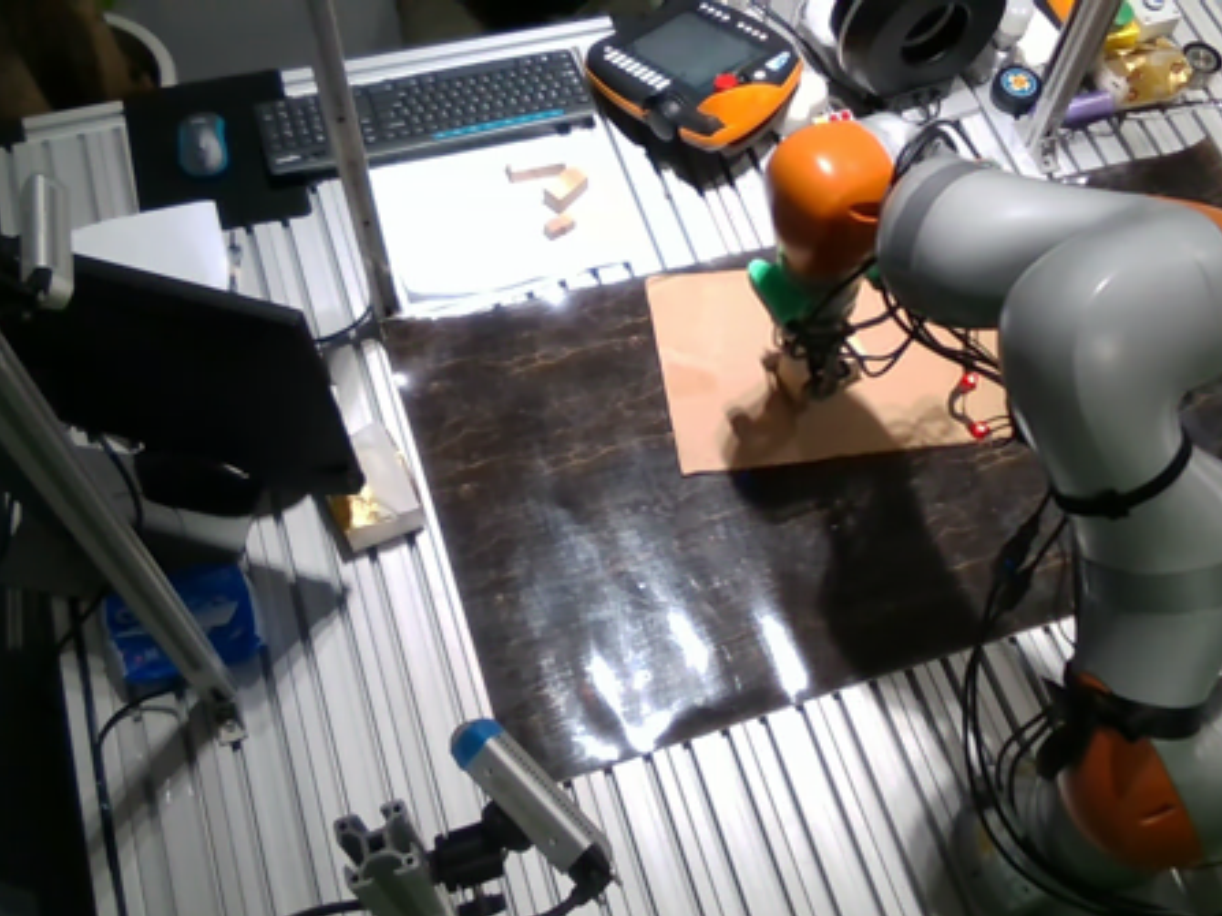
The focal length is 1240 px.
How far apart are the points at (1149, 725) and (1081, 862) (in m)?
0.135
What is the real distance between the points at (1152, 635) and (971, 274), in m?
0.309
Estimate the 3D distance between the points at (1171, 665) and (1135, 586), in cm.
6.5
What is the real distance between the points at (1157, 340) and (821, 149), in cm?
41.8
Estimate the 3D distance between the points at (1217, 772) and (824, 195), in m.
0.588
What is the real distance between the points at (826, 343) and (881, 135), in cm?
28.8
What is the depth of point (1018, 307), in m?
0.862
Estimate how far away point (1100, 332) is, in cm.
82.1
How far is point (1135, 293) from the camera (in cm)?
82.3
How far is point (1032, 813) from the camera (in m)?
1.171
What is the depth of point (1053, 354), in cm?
83.3
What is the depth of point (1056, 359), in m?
0.833
